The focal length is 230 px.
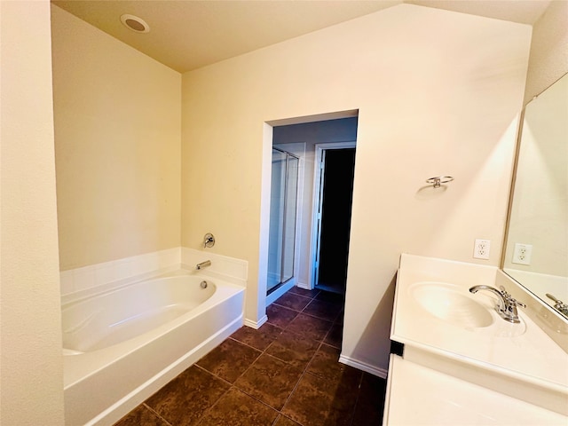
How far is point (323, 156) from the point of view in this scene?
3.01 metres

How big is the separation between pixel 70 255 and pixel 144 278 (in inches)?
25.2

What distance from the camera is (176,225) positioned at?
2582 mm

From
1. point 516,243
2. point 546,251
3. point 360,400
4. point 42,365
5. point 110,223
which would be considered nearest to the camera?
point 42,365

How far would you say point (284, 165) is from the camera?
300 centimetres

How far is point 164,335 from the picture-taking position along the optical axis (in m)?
1.52

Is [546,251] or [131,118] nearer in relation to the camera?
[546,251]

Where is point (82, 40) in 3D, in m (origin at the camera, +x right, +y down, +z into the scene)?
(-1.56, -1.33, 1.74)

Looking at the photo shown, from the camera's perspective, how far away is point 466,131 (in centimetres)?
137

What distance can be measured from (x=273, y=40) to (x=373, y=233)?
5.82ft

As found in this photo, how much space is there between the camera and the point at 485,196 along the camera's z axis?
4.47ft

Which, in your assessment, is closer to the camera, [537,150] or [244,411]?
[537,150]

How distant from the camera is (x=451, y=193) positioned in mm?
1427

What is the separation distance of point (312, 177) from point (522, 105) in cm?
199

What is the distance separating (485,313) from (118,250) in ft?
8.94

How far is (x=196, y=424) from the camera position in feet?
4.24

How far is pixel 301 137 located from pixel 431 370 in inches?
109

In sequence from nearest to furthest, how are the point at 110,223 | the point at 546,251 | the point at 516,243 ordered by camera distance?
the point at 546,251 → the point at 516,243 → the point at 110,223

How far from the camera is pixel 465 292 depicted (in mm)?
1273

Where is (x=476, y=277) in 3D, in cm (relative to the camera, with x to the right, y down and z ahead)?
(119, 40, 139)

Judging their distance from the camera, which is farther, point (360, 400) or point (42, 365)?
point (360, 400)

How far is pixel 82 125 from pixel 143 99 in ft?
1.97

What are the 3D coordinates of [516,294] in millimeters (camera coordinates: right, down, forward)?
(1187, 414, 1147)
